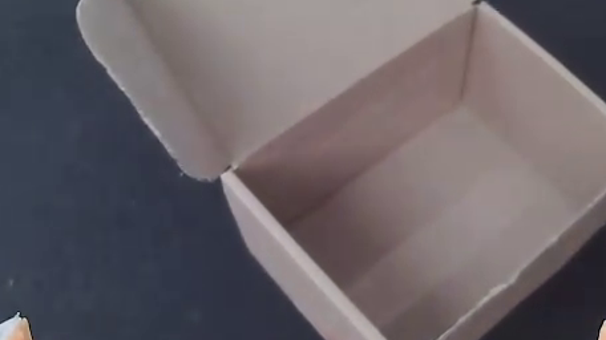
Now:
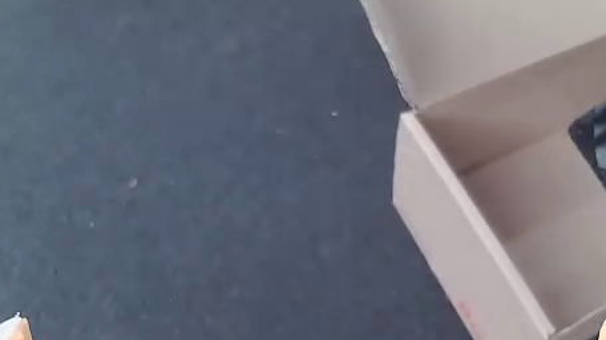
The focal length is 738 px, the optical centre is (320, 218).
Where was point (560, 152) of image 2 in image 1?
[412, 161]
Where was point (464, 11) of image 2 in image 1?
[262, 56]
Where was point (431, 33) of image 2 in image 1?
[230, 89]
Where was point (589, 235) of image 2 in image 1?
[456, 240]
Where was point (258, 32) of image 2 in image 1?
[100, 107]
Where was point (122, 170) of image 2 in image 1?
[0, 271]
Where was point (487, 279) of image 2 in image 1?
[336, 319]
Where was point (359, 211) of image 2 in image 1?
[219, 267]
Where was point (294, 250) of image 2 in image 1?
[164, 318]
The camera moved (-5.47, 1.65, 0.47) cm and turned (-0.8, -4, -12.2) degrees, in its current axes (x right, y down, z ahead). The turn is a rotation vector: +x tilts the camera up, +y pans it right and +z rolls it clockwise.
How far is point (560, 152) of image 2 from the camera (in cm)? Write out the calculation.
Match in image 1: (412, 161)
Lens distortion: too large to triangulate
Estimated depth ≈ 42.9 cm
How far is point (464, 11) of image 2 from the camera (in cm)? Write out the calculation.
Match in image 1: (262, 56)
Lens distortion: too large to triangulate
Estimated depth ≈ 32.9 cm
